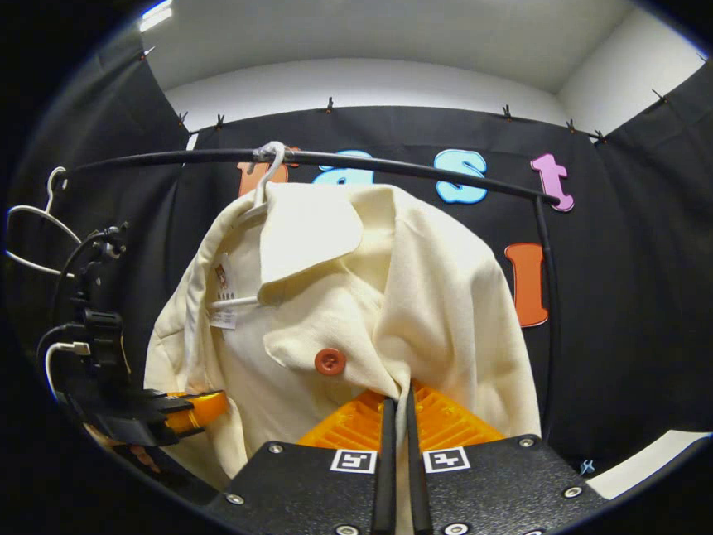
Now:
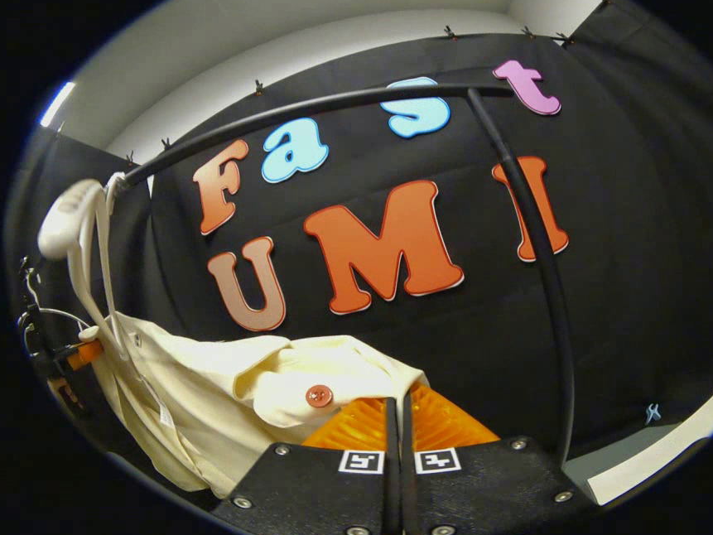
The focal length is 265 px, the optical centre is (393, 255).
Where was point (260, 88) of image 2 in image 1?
[331, 106]
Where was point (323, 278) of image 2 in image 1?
hidden
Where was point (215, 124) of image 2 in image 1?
[276, 123]
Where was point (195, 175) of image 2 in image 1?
[241, 164]
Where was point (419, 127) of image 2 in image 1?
[459, 196]
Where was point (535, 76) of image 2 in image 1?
[562, 173]
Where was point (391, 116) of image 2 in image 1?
[439, 179]
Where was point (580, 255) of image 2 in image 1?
[552, 329]
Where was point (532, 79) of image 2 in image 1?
[559, 176]
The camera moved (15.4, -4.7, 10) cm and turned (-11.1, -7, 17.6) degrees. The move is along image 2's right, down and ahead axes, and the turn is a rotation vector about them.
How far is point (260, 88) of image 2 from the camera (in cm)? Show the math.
Match in image 1: (331, 106)
Lens distortion: too large to triangulate
Depth by eye ~ 84.1 cm
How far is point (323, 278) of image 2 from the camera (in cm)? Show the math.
Match in image 1: hidden, so can't triangulate
Depth by eye ~ 73.2 cm
